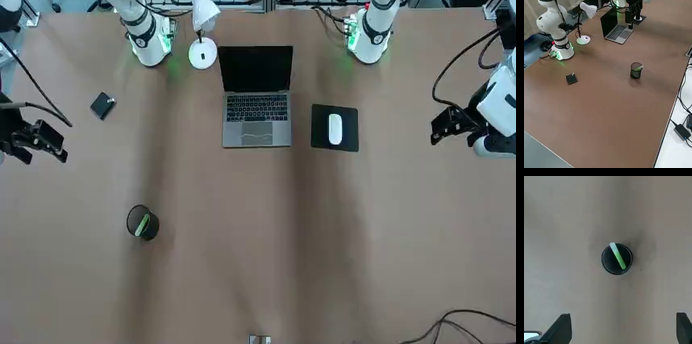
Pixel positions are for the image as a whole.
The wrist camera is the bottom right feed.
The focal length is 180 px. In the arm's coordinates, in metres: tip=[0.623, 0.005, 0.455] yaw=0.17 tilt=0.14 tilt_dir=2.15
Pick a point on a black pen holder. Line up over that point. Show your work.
Black pen holder: pixel (610, 263)
Going straight down, the gripper lands at: (640, 269)
Gap right in the image: about -0.085 m
Gap up in the image: about 0.025 m
Image right, in the arm's axes = (cos(yaw), sin(yaw)) = (cos(0.17), sin(0.17)) = (0.986, 0.169)
Image up, in the arm's axes = (-sin(yaw), cos(yaw)) = (-0.169, 0.986)
Move = gap right * image right + gap up * image up = -0.085 * (0.986, 0.169) + 0.025 * (-0.169, 0.986) = (-0.088, 0.010) m
Goal = tip + move = (0.623, 0.005) + (-0.088, 0.010) = (0.535, 0.015) m
Distance to move = sqrt((-0.088)^2 + 0.010^2) = 0.089 m
Already lined up (within 0.02 m)? 0.089 >= 0.02, so no
